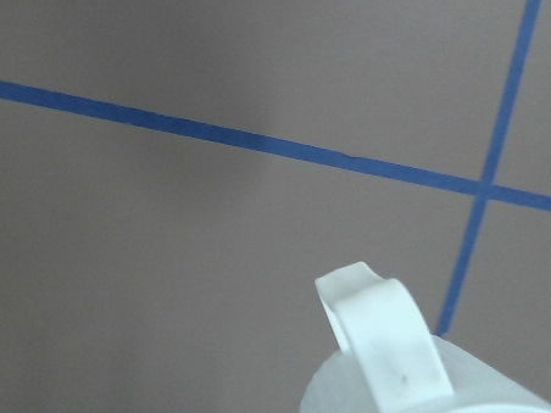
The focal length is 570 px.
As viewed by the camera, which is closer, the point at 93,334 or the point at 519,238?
the point at 93,334

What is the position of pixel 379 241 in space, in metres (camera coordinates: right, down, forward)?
(0.068, 0.023, 0.370)

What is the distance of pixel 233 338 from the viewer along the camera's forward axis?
36.5 centimetres

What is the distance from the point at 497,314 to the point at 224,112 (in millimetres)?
233

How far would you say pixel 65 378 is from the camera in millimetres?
351

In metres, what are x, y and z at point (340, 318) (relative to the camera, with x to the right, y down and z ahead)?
(0.020, 0.034, 0.172)

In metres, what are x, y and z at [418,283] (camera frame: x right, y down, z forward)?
(0.096, 0.051, 0.379)

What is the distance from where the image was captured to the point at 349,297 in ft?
0.57

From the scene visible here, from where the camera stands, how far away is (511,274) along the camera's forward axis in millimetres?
389

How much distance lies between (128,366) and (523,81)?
31.2 centimetres

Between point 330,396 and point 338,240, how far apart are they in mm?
175

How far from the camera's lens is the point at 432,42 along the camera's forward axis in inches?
13.95

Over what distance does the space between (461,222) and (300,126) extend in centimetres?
12.7

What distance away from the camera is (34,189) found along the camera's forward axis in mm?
331

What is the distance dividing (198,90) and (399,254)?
166mm

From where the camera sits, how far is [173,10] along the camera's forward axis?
327 mm

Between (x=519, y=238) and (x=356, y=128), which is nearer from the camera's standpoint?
(x=356, y=128)

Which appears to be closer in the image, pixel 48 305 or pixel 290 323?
pixel 48 305

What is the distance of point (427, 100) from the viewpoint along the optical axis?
36.0 centimetres

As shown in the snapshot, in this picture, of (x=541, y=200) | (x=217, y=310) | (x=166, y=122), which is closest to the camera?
(x=166, y=122)

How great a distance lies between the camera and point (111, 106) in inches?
13.01

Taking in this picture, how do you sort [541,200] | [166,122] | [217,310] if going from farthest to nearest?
[541,200] → [217,310] → [166,122]

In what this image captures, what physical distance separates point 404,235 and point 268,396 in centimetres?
13.9
